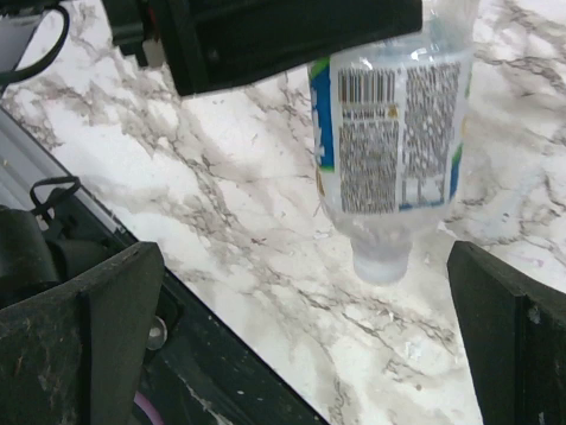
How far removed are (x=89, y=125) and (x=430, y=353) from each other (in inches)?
15.56

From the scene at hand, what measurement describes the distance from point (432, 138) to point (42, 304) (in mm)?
152

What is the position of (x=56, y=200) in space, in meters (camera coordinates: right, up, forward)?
(-0.227, 0.013, 0.536)

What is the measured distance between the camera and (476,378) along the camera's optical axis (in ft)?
0.41

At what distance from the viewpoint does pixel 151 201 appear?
496 mm

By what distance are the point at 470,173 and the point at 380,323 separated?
13.1 centimetres

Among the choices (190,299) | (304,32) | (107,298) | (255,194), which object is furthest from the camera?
(190,299)

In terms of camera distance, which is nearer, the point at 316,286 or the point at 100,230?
the point at 316,286

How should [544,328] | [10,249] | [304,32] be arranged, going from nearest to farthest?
[544,328], [304,32], [10,249]

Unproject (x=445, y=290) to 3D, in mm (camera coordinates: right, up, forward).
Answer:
(118, -56, 368)

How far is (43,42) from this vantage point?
575 mm

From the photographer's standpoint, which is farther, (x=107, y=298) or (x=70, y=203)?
(x=70, y=203)

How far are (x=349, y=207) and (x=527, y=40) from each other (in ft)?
0.73

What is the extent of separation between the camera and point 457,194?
0.37 meters

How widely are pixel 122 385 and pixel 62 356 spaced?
1.24 inches

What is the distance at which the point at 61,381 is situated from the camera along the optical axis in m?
0.10

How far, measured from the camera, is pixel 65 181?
524mm

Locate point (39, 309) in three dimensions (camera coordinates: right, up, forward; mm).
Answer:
(-44, -17, 98)

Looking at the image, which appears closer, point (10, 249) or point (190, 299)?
point (10, 249)

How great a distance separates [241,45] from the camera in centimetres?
16.2

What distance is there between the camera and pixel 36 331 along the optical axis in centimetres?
9.0

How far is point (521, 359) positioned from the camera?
9.6cm

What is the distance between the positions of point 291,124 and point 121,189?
0.19 m
